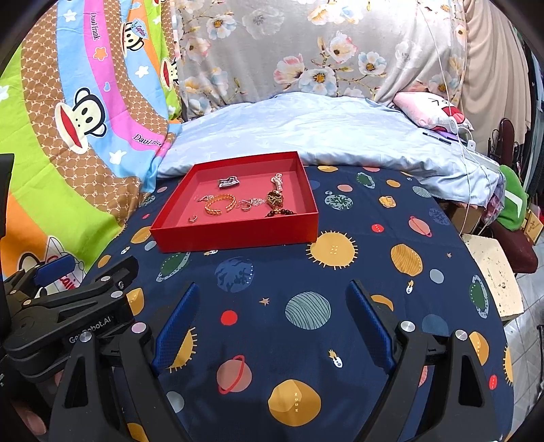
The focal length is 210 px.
Seen from the camera, the spot at pixel (340, 176) lies at a depth of 17.0in.
Seen from the camera, the spot at pixel (369, 219) lies at a depth of 12.4in.
Seen from the camera, the spot at pixel (285, 289) lies at a depth of 9.4in.
Seen from the camera, the spot at pixel (270, 367) lies at a depth of 6.7in.
